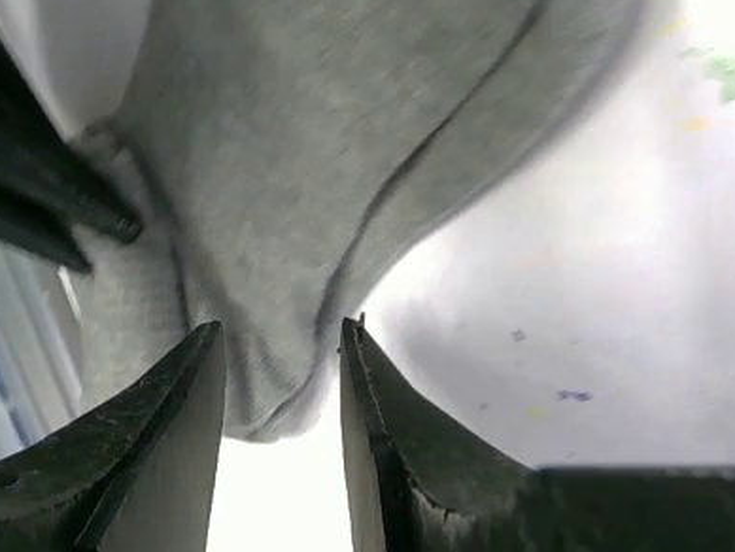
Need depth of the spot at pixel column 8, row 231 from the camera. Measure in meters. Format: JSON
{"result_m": 0.160}
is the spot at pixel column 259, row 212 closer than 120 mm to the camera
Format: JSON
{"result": false}
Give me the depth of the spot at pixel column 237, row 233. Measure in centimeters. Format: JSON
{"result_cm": 18.0}
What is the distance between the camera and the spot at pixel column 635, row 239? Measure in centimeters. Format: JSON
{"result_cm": 13.4}
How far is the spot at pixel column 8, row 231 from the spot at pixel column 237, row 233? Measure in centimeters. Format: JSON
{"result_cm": 5.3}
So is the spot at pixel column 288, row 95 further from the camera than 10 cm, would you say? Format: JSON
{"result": true}
